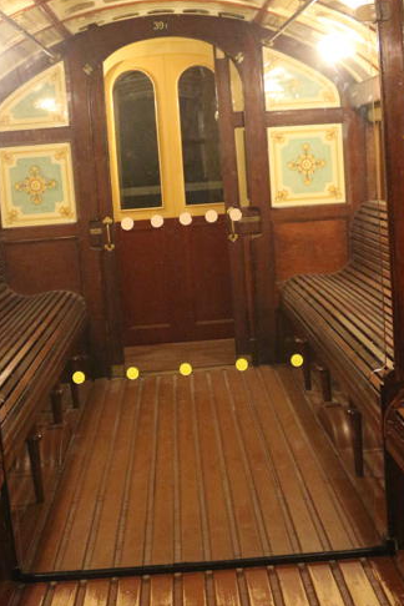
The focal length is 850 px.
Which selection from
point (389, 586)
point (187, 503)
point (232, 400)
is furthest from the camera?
point (232, 400)

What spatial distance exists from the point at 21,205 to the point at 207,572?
309 centimetres

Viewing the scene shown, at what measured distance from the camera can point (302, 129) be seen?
682cm

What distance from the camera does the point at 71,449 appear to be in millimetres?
5681

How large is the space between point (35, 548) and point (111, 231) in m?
2.74

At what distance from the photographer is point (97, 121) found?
6.35 m

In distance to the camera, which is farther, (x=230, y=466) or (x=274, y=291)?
(x=274, y=291)

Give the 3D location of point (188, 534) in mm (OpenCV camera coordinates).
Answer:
(-66, 1181, 4386)

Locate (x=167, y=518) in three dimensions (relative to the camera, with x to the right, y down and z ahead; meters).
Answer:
(-0.18, 1.15, 4.59)

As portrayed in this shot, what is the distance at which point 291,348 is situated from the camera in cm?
674

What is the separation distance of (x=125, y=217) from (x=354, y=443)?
8.49 feet

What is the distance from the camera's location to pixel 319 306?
6.06 metres

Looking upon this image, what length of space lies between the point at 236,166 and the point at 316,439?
217 centimetres

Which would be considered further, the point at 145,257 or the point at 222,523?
the point at 145,257

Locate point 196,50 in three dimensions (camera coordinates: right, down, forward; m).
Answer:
(-0.04, -1.91, 6.36)

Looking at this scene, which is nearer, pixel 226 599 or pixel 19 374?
pixel 226 599

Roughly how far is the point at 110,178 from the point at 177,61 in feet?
3.35

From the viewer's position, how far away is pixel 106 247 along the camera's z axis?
6404 millimetres

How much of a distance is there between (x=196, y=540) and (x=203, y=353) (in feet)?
7.77

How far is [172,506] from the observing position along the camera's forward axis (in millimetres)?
4713

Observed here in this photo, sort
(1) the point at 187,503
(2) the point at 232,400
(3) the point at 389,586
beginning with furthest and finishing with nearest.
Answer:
(2) the point at 232,400, (1) the point at 187,503, (3) the point at 389,586

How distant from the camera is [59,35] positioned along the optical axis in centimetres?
614

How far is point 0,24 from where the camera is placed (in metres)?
5.19
